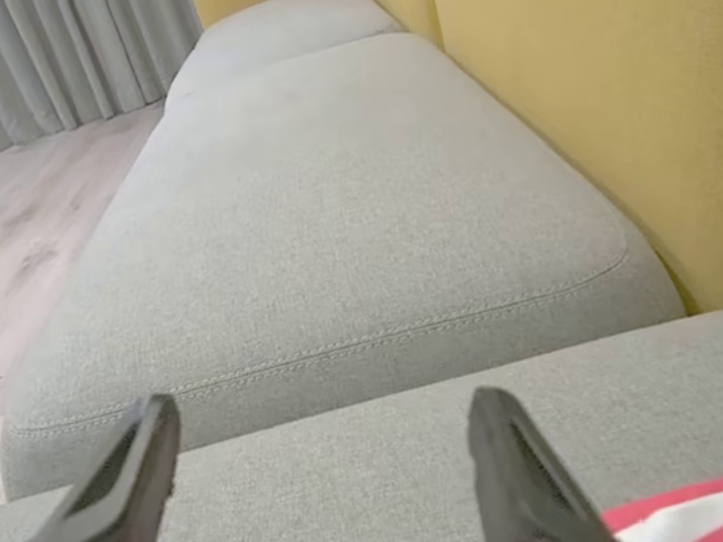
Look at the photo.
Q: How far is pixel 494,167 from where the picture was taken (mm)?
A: 692 millimetres or so.
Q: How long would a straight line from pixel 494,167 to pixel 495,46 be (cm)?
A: That's roughly 40.9 centimetres.
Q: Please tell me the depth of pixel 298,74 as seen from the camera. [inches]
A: Roughly 49.2 inches.
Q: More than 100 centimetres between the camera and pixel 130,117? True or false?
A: True.
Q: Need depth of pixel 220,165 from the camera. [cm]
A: The camera is 87.6 centimetres from pixel 220,165.
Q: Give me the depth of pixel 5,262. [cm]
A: Looks like 200.3 centimetres.
